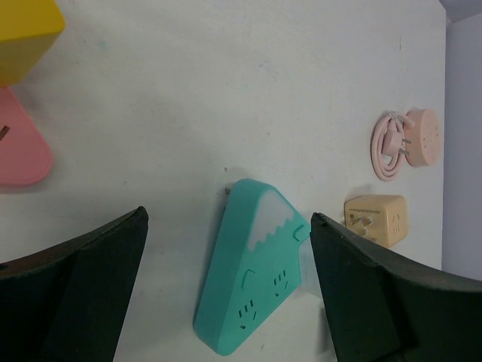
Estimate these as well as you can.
> Using a camera-centered coordinate system with x right, y down, z forward, where is the pink rounded socket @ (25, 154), in m?
(-0.104, -0.014, 0.142)
> Measured from the gripper fingertips, where does the beige cube plug sit? Use m and the camera axes x right, y down, z forward, and give x, y, z.
(0.169, 0.024, 0.198)
